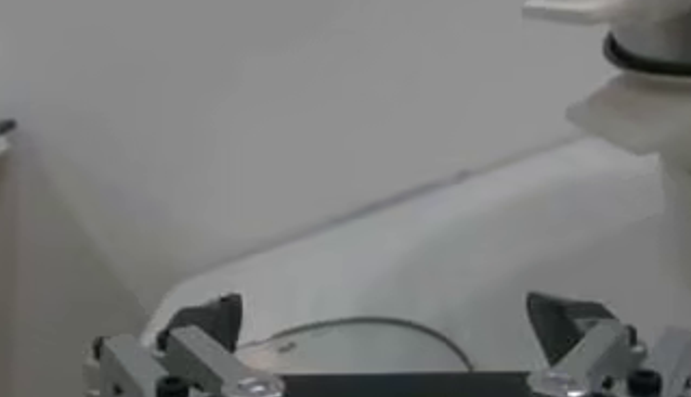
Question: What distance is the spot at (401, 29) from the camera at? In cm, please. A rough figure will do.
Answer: 67 centimetres.

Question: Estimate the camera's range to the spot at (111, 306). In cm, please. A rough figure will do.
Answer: 79 centimetres.

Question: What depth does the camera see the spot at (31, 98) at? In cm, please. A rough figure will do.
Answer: 71 centimetres.

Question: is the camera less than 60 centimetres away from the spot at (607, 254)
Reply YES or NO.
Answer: YES.

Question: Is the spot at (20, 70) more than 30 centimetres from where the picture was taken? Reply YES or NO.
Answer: YES.

